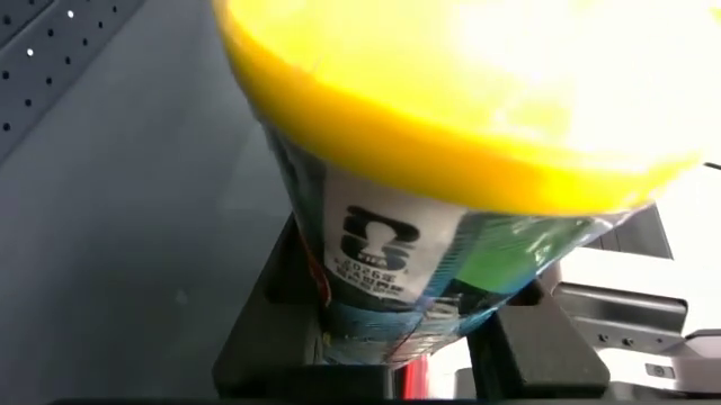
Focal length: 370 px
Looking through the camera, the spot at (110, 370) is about 7.7in away.
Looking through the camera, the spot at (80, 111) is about 11.3in away.
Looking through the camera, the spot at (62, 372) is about 7.6in away.
